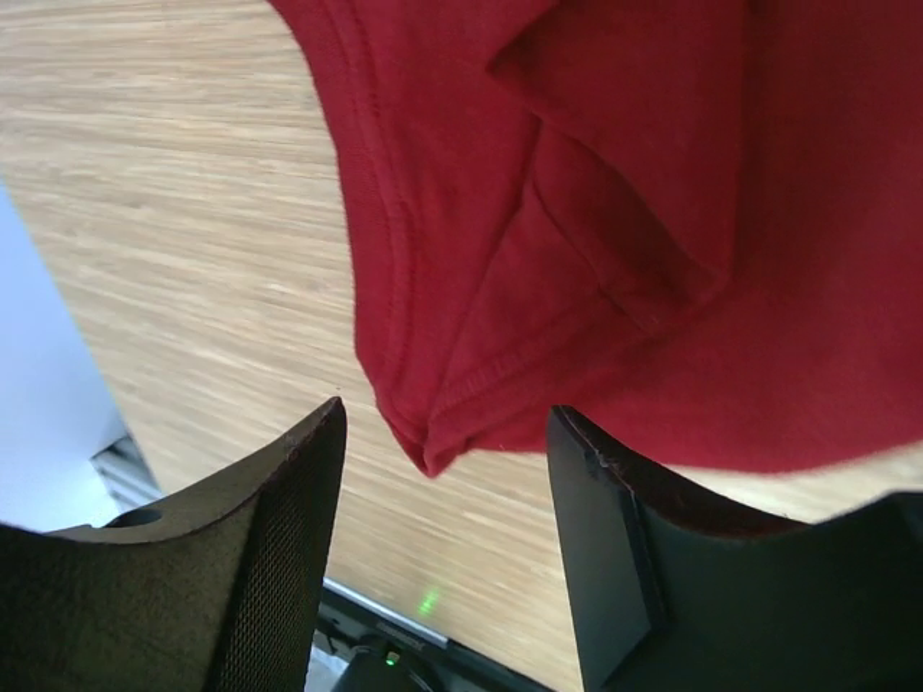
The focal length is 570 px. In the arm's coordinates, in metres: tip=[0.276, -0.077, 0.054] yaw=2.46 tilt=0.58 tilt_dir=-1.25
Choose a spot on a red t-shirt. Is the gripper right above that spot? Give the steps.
Red t-shirt: pixel (639, 215)
Where the gripper would land: (488, 374)
Gap right in the image ≈ 0.032 m
Gap up in the image ≈ 0.052 m
Image right, in the arm's axes = (cos(yaw), sin(yaw)) = (cos(2.46), sin(2.46)) = (-0.777, 0.630)
Image up, in the arm's axes = (-sin(yaw), cos(yaw)) = (-0.630, -0.777)
Move = gap right × image right + gap up × image up = 0.032 × (-0.777, 0.630) + 0.052 × (-0.630, -0.777) = (-0.058, -0.020) m
New position = tip + move = (0.276, -0.077) + (-0.058, -0.020) = (0.218, -0.097) m
Length of the move = √((-0.058)² + (-0.020)²) = 0.061 m
Lined up (within 0.02 m)? 0.061 ≥ 0.02, so no
